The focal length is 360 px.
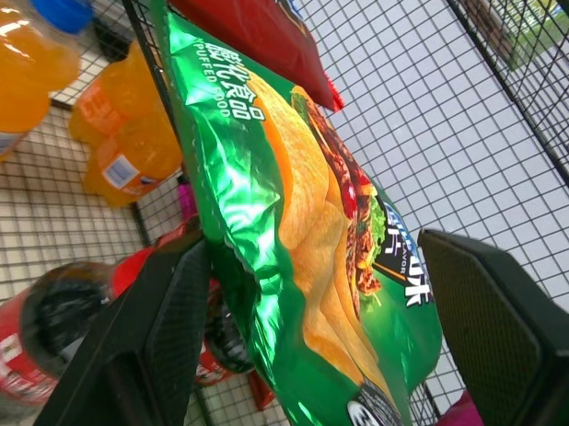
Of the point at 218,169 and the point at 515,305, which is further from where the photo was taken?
the point at 218,169

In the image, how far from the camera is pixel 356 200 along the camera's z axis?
0.15 m

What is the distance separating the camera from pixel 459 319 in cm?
8.4

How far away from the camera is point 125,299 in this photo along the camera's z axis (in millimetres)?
68

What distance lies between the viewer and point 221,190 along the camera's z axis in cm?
8.7

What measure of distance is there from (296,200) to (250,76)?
4.2 cm

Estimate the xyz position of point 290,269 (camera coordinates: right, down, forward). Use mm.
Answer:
(2, 14, 94)

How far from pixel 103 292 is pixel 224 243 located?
0.377 ft

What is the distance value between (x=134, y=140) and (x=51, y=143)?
9.5 cm

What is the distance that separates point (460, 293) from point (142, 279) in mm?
70

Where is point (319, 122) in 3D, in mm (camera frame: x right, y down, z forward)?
(15, -37, 148)

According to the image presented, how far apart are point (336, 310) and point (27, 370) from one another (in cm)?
15.4

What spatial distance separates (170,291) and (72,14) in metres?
0.20

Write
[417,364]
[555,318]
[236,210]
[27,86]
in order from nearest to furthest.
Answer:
[555,318]
[236,210]
[417,364]
[27,86]

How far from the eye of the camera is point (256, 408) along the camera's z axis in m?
0.39

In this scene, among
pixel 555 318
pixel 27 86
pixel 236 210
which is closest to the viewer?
pixel 555 318

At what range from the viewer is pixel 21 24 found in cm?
19.2

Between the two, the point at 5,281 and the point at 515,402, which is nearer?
the point at 515,402

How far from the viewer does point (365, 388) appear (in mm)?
102

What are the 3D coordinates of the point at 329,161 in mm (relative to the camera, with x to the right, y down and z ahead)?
(17, -20, 139)

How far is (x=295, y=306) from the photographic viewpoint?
9.0cm

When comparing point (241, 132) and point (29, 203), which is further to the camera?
point (29, 203)

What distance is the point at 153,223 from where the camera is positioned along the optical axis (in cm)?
38.9
